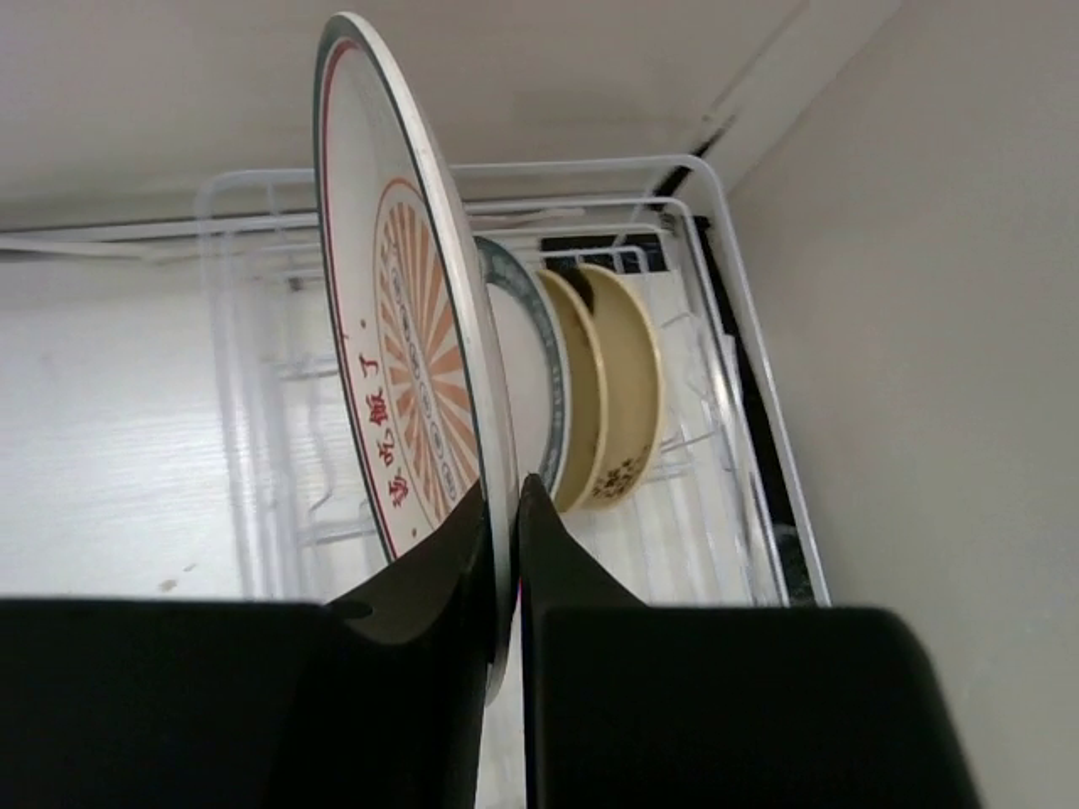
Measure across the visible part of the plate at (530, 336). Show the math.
True size ≈ 11.9 cm
Opposite edges: (513, 257), (556, 487)
Size in the image = √((556 - 513)² + (487 - 257)²) = 234 px
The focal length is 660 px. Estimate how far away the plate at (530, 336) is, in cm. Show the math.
Depth = focal length × true size / size in the image = 660 × 11.9 / 234 = 33.6 cm
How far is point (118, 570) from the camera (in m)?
0.399
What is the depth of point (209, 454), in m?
0.426
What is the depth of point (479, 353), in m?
0.111
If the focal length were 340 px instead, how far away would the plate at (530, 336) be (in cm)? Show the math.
Depth = focal length × true size / size in the image = 340 × 11.9 / 234 = 17.3 cm
